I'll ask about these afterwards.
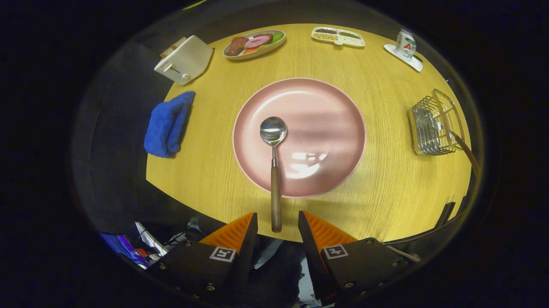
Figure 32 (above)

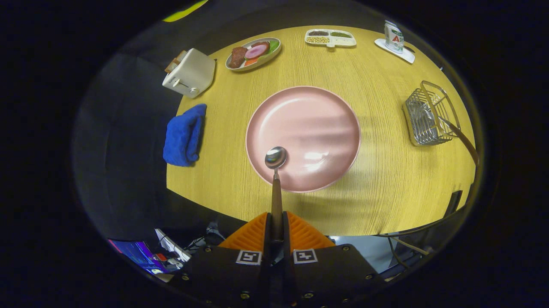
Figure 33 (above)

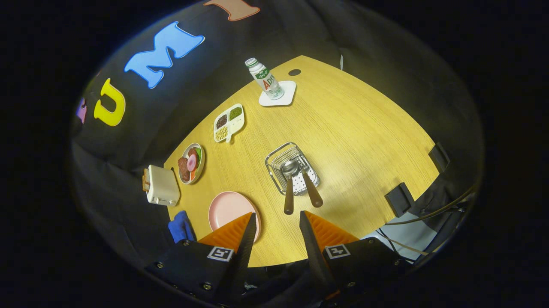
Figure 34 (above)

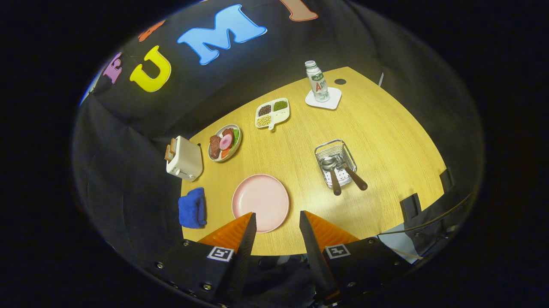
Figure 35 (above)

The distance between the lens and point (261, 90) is 69.1 centimetres.
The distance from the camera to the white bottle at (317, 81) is 41.2 centimetres.
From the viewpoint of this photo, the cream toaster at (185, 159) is 53.5 centimetres away.
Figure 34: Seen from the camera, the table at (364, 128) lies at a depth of 29.7 centimetres.
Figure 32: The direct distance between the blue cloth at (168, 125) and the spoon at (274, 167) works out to 27.5 centimetres.
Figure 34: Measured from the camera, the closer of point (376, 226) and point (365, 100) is point (376, 226).
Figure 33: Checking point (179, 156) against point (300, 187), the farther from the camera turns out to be point (179, 156).
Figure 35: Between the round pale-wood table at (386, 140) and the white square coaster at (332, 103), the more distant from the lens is the white square coaster.
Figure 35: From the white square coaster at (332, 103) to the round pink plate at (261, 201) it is 48.1 centimetres.
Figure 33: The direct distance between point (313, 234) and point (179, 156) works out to 37.0 centimetres.
